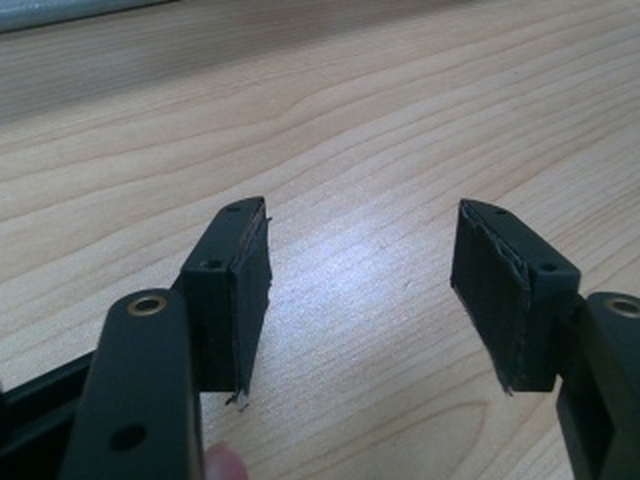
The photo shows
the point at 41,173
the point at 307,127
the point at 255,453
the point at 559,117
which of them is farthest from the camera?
the point at 559,117

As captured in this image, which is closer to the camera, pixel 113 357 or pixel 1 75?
pixel 113 357

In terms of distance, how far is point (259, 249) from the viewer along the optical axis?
0.312 ft

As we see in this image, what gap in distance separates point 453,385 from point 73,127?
150 mm

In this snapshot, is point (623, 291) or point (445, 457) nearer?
point (445, 457)

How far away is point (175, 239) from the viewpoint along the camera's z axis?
0.136 metres

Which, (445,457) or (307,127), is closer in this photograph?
(445,457)

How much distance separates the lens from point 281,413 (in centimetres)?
11.6

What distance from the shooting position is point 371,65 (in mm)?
190

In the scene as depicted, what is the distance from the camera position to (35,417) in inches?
2.56

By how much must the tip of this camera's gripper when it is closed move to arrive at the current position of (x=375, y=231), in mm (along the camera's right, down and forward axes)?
(11, 1, 41)

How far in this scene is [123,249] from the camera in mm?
132

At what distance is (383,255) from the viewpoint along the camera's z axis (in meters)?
0.145

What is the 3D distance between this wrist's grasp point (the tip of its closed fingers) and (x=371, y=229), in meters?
0.043

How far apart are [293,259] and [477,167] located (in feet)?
0.281

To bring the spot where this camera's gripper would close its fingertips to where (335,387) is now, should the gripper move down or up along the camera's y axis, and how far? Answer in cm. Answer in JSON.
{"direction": "down", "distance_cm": 4.6}

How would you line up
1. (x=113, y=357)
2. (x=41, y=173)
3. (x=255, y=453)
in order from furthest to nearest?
(x=41, y=173) → (x=255, y=453) → (x=113, y=357)

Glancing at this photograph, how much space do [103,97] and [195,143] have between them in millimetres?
38

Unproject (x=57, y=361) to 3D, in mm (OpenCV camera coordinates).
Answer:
(-68, 31, 114)

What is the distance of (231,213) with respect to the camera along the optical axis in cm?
9.8

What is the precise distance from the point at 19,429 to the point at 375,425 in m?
0.084

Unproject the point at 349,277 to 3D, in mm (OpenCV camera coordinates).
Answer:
(9, 12, 139)

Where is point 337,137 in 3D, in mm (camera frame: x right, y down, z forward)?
(7, -39, 167)

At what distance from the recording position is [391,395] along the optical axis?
0.402 feet

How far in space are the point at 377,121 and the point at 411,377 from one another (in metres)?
0.101

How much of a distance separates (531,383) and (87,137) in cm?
15.0

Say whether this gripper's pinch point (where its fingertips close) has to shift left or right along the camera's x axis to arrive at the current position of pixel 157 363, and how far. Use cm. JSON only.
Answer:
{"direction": "left", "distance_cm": 3.1}
